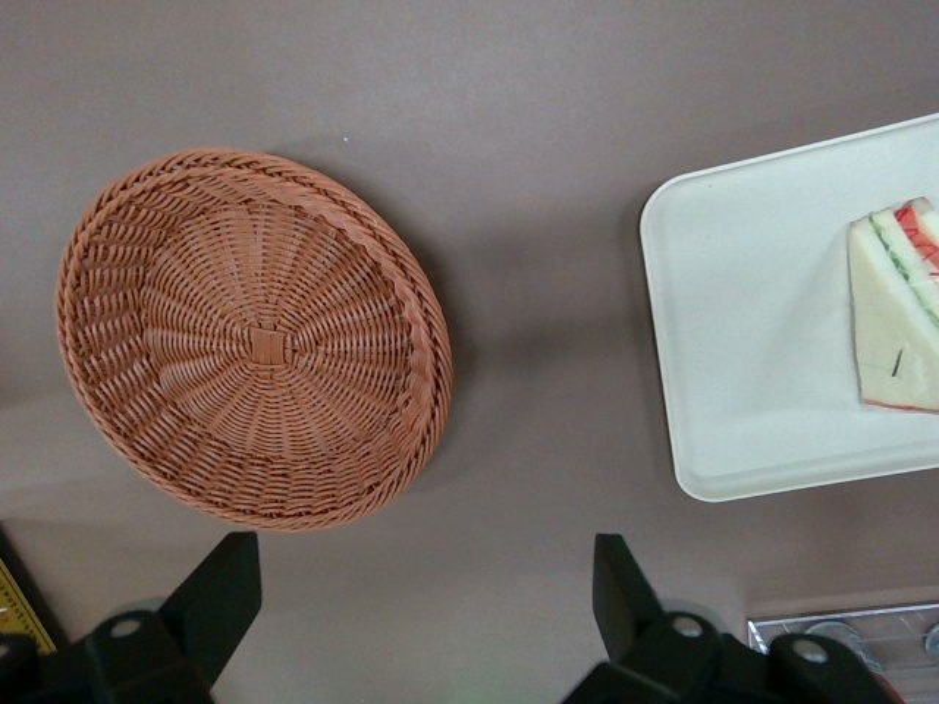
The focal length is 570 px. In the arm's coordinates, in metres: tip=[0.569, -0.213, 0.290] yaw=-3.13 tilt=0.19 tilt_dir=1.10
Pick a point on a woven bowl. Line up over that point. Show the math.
Woven bowl: at (256, 345)
Going straight down, the gripper lands at: (489, 302)
Offset right in the image ≈ -0.182 m
Offset up in the image ≈ -0.032 m
Image right, in the arm's axes = (cos(yaw), sin(yaw)) = (cos(-3.13), sin(-3.13)) = (-1.000, -0.012)
Image up, in the arm's axes = (-sin(yaw), cos(yaw)) = (0.012, -1.000)
Move = offset right * image right + offset up * image up = -0.182 * (-1.000, -0.012) + (-0.032) * (0.012, -1.000) = (0.182, 0.034) m
Target = tip + move = (0.569, -0.213) + (0.182, 0.034) = (0.751, -0.179) m
Distance to move = sqrt(0.182^2 + 0.034^2) = 0.185 m
Lined up already (within 0.02 m)? 0.185 >= 0.02, so no
